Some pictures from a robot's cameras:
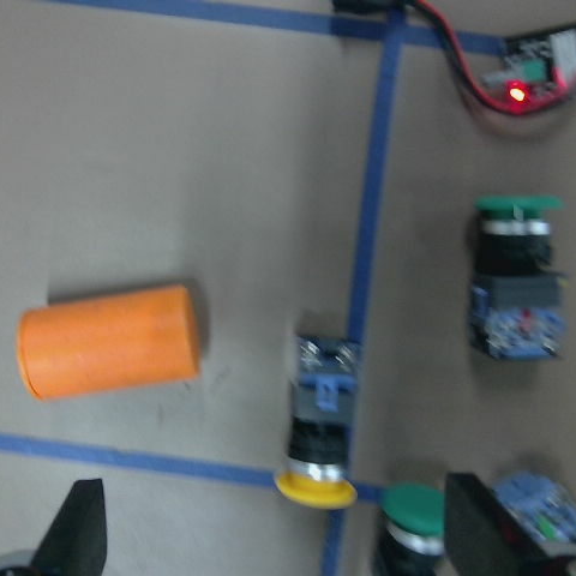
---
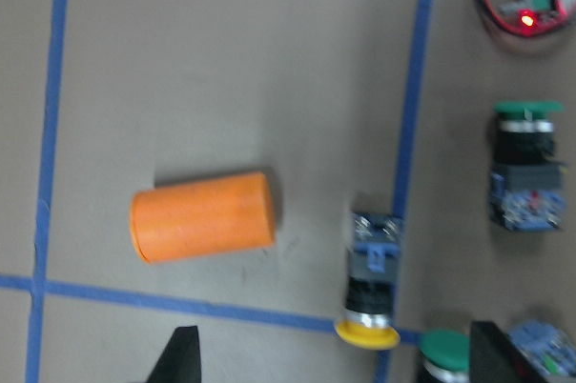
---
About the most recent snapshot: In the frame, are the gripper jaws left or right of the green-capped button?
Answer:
left
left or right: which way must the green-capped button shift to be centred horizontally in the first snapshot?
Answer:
left
